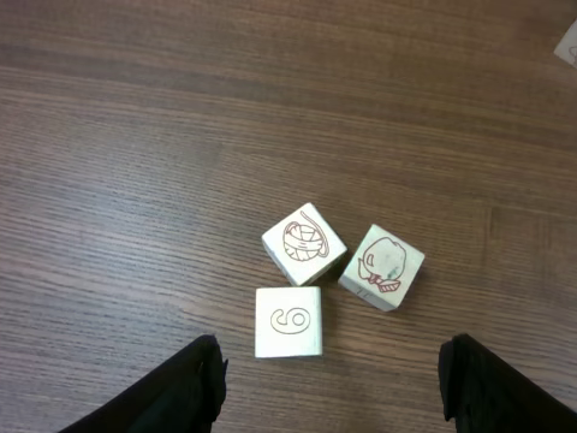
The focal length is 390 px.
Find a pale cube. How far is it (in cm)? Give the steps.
Location: (287, 306)
Edges: (287, 288), (289, 357)
Size in pixels = √((289 − 287)² + (357 − 288)²) = 69 px
Actual size ≈ 2.9 cm
Depth = focal length × actual size / size in pixels = 390 × 2.9 / 69 = 16.4 cm
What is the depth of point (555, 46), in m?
0.27
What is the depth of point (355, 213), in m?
0.22
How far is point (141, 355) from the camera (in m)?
0.19
